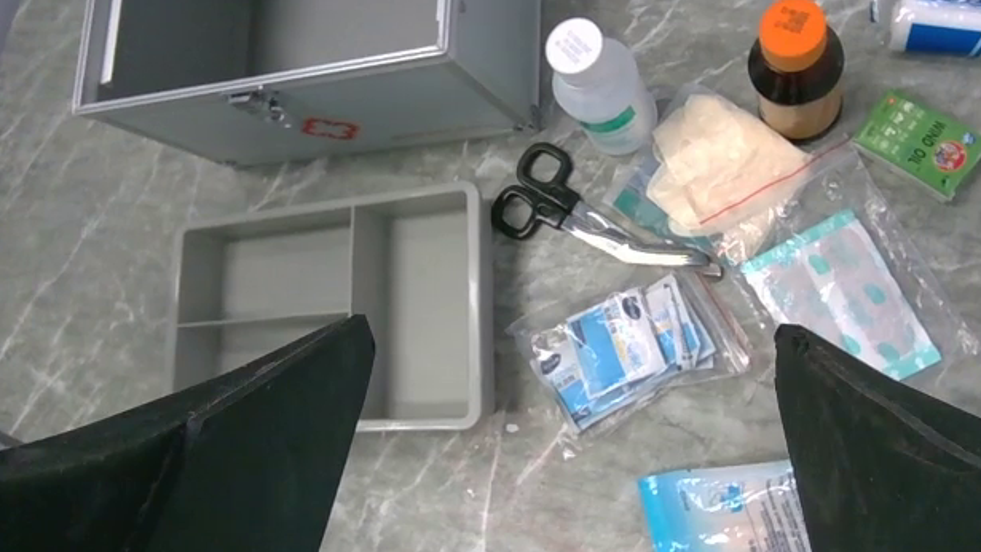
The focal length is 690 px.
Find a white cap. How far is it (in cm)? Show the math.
Location: (573, 48)
Edge pixels: (553, 67), (596, 25)
Size in the image = √((596 - 553)² + (67 - 25)²) = 60 px
Actual size ≈ 2.9 cm
Distance from the camera = focal length · actual size / size in the image = 690 · 2.9 / 60 = 33.4 cm
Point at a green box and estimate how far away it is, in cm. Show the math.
Location: (911, 136)
Edge pixels: (871, 113), (970, 171)
Size in the image = √((970 - 871)² + (171 - 113)²) = 115 px
Actual size ≈ 5.6 cm
Distance from the camera = focal length · actual size / size in the image = 690 · 5.6 / 115 = 33.6 cm
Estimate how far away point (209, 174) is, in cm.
52.3
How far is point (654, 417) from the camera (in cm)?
38.7
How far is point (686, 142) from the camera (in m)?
0.396
